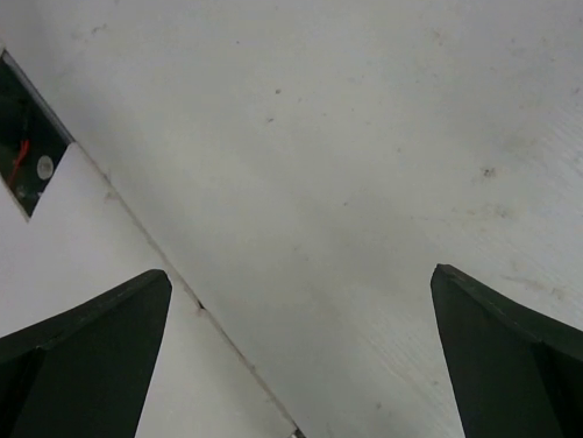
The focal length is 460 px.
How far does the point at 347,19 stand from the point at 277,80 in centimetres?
8.2

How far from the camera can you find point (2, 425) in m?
0.074

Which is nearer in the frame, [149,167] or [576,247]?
[576,247]

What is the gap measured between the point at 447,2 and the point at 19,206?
560 millimetres

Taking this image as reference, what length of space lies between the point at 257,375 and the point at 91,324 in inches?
13.69

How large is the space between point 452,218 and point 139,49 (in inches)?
14.99

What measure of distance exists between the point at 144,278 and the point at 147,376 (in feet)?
0.091

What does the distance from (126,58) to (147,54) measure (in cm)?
3.2

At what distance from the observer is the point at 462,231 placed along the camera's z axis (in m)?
0.340

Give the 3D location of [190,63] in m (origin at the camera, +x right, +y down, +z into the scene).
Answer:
(-0.103, -0.158, 0.472)

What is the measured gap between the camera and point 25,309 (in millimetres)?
596

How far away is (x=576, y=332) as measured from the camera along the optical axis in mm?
87

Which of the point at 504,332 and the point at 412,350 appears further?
the point at 412,350

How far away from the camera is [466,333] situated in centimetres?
11.5

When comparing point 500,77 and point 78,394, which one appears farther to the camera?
point 500,77

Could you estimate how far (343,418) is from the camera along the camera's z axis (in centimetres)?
38.6

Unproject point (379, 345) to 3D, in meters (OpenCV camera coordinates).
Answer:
(0.072, 0.103, 0.371)

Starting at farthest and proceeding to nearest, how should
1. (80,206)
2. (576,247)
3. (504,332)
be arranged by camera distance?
(80,206) > (576,247) > (504,332)

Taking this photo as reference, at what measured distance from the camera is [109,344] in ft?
0.363

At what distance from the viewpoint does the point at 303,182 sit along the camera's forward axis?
16.02 inches

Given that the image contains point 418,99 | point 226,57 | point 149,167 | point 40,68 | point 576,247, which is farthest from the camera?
point 40,68

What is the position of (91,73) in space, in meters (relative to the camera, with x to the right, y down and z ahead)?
(-0.233, -0.169, 0.546)

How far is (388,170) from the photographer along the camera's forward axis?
36.9 centimetres
